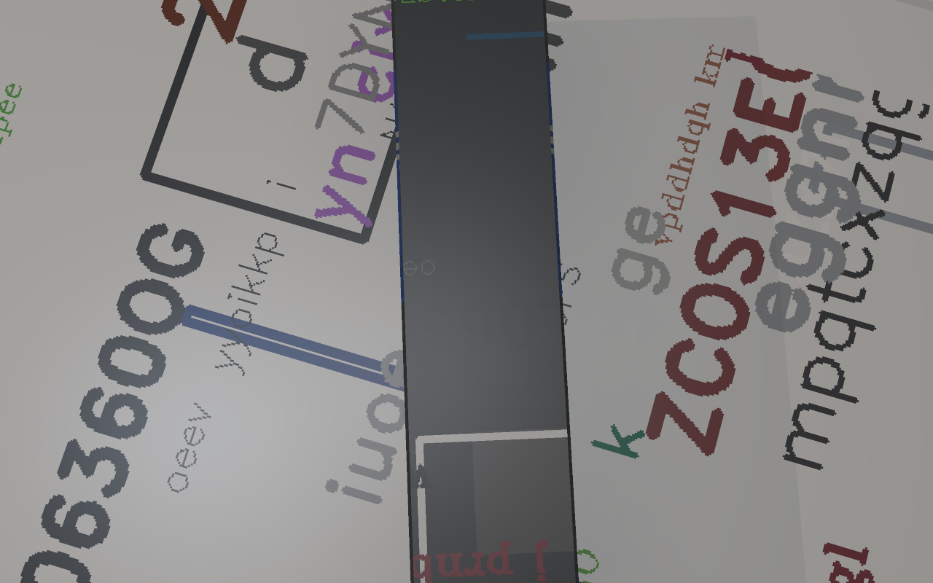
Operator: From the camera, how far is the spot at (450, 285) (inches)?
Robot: I'd estimate 12.1 inches.
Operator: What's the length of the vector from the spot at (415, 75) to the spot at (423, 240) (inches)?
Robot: Just about 1.7 inches.
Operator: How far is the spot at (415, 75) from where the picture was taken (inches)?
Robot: Depth: 12.5 inches.
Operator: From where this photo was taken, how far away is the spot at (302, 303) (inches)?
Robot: About 13.8 inches from the camera.
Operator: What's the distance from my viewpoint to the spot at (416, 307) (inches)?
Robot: Roughly 12.1 inches.
